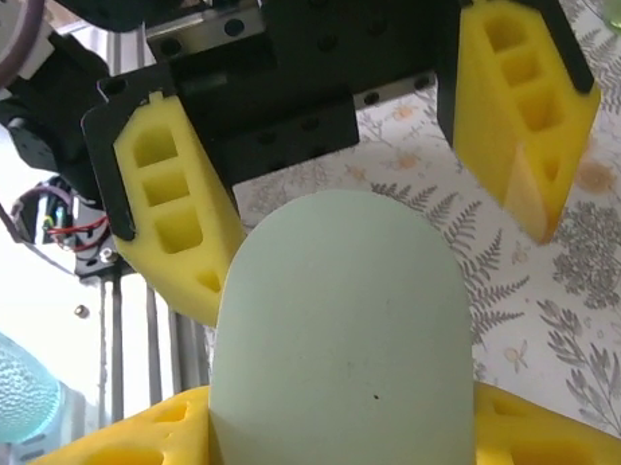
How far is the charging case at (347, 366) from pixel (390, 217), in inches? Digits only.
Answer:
1.0
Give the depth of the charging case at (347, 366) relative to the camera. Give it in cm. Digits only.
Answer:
7.7
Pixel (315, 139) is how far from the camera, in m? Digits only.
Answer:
0.183
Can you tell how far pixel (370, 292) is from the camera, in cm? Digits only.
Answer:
8.1
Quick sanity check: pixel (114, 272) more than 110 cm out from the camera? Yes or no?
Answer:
No.
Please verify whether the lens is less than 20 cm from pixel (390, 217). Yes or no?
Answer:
Yes.
